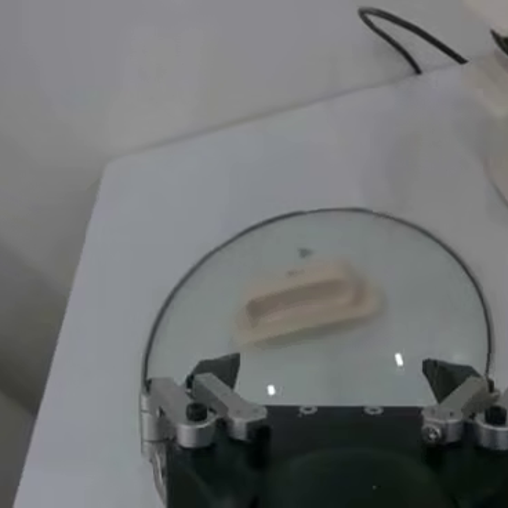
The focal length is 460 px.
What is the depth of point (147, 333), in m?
0.404
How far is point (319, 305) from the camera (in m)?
0.343
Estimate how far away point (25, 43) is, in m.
0.503
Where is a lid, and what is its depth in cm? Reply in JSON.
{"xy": [331, 293], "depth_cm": 34.2}
